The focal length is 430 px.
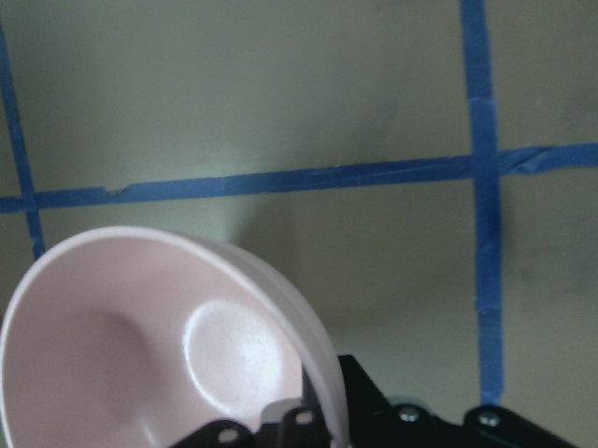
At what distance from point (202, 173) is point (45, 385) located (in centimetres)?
11.3

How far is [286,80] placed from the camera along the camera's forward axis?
19.7cm

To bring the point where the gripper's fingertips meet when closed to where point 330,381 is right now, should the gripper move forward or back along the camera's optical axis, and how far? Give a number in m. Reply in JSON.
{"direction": "back", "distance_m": 0.034}

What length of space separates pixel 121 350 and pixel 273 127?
0.12 m

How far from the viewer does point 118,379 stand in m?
0.18

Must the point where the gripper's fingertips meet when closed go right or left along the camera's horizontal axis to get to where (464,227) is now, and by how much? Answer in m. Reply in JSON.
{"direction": "right", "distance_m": 0.058}

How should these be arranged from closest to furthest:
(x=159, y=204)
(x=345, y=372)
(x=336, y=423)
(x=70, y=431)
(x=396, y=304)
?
1. (x=336, y=423)
2. (x=345, y=372)
3. (x=70, y=431)
4. (x=396, y=304)
5. (x=159, y=204)

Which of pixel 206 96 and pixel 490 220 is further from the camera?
pixel 206 96

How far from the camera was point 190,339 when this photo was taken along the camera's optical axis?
0.19 m

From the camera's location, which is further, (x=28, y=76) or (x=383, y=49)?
(x=28, y=76)

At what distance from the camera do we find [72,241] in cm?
15.1

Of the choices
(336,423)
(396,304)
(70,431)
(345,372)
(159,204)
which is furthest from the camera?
(159,204)

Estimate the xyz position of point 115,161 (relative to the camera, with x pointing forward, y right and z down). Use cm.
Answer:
(23.1, -9.8, -3.4)

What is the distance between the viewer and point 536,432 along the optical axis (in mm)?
102

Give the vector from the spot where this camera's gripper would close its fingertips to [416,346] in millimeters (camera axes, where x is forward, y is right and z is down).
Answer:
(42, 42, -1)

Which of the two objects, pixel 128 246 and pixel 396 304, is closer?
pixel 128 246

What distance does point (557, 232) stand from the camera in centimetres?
17.6

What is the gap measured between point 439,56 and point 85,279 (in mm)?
163

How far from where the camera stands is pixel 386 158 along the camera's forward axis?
0.19m

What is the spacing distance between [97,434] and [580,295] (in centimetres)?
20.4

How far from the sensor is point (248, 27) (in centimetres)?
19.7

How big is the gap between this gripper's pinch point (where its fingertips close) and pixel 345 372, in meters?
0.02

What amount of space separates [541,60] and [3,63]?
0.886ft

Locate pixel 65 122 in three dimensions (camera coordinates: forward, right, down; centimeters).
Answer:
(23.6, -12.8, -5.6)

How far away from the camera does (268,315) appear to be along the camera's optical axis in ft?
0.60

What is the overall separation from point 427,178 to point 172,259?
0.11 meters

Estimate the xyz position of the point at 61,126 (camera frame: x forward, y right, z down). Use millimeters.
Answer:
(237, -131, -54)
